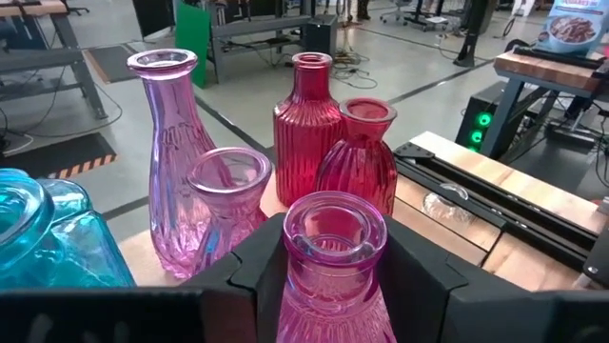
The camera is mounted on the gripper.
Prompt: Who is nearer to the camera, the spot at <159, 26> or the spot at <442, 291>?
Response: spot at <442, 291>

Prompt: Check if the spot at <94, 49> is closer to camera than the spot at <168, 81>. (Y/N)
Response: N

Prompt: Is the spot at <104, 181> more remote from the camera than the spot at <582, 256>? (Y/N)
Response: Y

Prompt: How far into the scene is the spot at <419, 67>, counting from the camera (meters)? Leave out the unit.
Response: 3.87

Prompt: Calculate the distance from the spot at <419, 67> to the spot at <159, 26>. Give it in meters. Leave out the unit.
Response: 3.51

